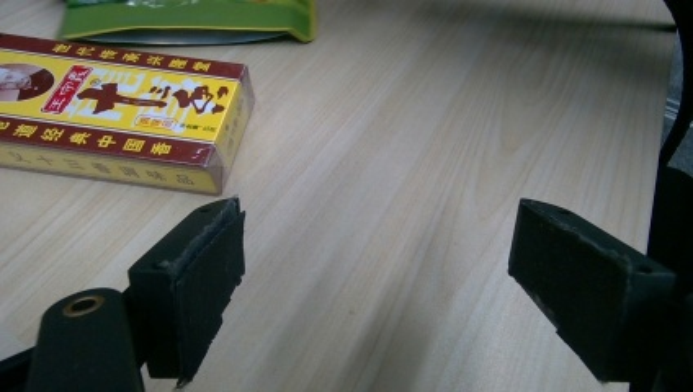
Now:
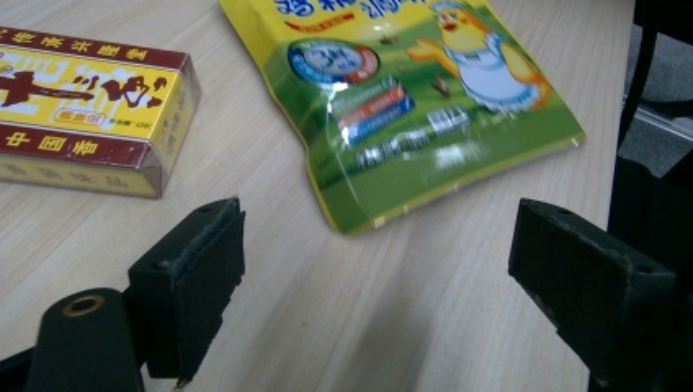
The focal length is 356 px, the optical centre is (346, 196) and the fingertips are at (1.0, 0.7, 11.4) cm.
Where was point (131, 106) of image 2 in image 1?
[198, 113]
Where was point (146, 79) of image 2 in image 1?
[210, 88]
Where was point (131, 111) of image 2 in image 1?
[198, 117]
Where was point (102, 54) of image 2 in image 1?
[172, 67]
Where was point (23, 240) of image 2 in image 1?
[106, 230]
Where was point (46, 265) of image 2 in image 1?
[125, 252]
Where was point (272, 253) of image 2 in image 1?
[321, 246]
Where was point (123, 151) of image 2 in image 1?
[192, 151]
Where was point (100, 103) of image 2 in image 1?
[172, 110]
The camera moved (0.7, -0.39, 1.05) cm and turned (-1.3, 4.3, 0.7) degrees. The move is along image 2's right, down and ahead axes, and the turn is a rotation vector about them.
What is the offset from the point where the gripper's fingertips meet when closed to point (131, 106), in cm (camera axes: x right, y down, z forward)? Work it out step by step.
Match in image 1: (198, 113)
Lens distortion: small
With the camera's turn undone = (198, 113) rotated by (1.3, -4.3, -0.7) degrees = (164, 103)
Shift in x = 164 − 131 = 33 px
Pixels from centre = 164 − 346 = -182 px
Depth = (focal length × move right − pixels from centre × move ahead) / shift = (356 × 0.7 − (-182) × 1.05) / 33 = (249.2 − (-191.1)) / 33 = 440.3 / 33 = 13.3 cm
Right of the camera = (x − centre x) × depth / focal length = (131 − 346) × 13.3 / 356 = -8.0 cm
Down from the camera = (y − centre y) × depth / focal length = (106 − 196) × 13.3 / 356 = -3.4 cm
From the fingertips = (right, down, depth) − fingertips = (-8.0, -3.4, 13.3) − (1.0, 0.7, 11.4) = (-9.0, -4.1, 1.9) cm
Would closing now pinch that exact spot? no
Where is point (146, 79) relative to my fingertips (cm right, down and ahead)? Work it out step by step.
Match in image 1: (210, 88)
Lens distortion: small
With the camera's turn undone = (210, 88) rotated by (1.3, -4.3, -0.7) degrees = (176, 77)
Shift in x = 176 − 146 = 30 px
Pixels from centre = 176 − 346 = -170 px
Depth = (focal length × move right − pixels from centre × move ahead) / shift = (356 × 0.7 − (-170) × 1.05) / 30 = (249.2 − (-178.5)) / 30 = 427.7 / 30 = 14.3 cm
Right of the camera = (x − centre x) × depth / focal length = (146 − 346) × 14.3 / 356 = -8.0 cm
Down from the camera = (y − centre y) × depth / focal length = (79 − 196) × 14.3 / 356 = -4.7 cm
From the fingertips = (right, down, depth) − fingertips = (-8.0, -4.7, 14.3) − (1.0, 0.7, 11.4) = (-9.0, -5.4, 2.9) cm
Would closing now pinch that exact spot? no
